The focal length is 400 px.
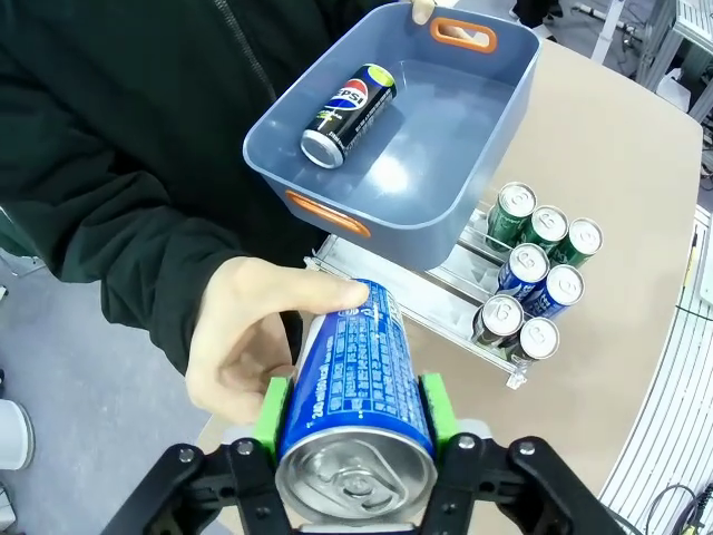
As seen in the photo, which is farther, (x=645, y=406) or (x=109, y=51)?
(x=645, y=406)

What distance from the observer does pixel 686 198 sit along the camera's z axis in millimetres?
605

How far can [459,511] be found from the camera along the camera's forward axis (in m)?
0.076

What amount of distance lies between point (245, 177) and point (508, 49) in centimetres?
35.4

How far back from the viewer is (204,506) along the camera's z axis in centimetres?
8.9

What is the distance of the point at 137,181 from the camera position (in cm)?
36.6

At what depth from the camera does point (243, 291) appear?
0.205m

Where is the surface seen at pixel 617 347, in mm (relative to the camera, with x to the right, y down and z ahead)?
(420, 125, 545)

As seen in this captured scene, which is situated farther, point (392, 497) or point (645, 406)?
point (645, 406)

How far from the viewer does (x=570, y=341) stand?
0.561m

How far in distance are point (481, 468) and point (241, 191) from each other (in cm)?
47.4

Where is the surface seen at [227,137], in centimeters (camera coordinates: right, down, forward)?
(-15.6, -15.8, 44.5)

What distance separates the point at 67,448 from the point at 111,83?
1.951 meters

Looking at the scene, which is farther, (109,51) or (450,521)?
(109,51)

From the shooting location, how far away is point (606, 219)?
0.616 m

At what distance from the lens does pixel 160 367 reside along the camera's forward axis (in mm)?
1556

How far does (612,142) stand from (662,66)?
1.146m
